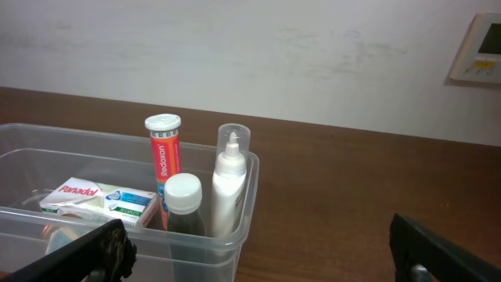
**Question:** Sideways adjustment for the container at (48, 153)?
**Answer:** 0.260 m left

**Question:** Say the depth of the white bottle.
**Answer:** 0.239 m

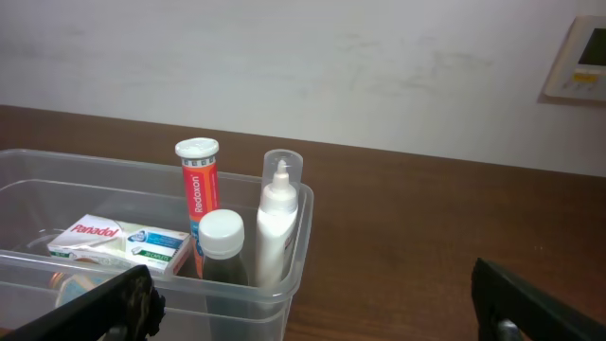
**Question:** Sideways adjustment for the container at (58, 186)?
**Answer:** 0.260 m left

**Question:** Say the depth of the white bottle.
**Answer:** 0.240 m

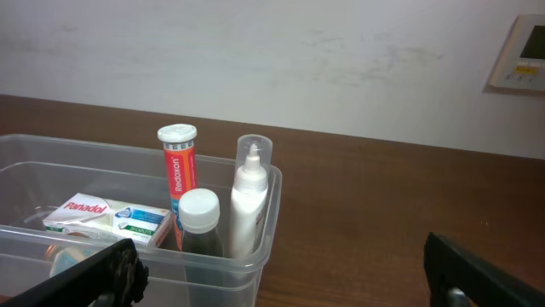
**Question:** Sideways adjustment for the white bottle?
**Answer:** 0.019 m left

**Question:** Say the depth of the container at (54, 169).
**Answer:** 0.325 m

